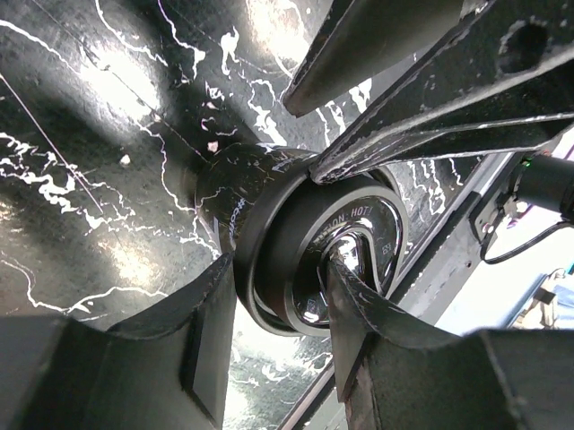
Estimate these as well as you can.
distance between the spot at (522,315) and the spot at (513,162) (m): 0.48
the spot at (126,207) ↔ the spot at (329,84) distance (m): 0.13
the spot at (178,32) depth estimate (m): 0.17
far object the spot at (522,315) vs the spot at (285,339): spot at (522,315)
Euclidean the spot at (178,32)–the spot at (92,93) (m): 0.05
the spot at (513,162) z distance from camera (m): 0.43
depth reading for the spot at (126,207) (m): 0.19
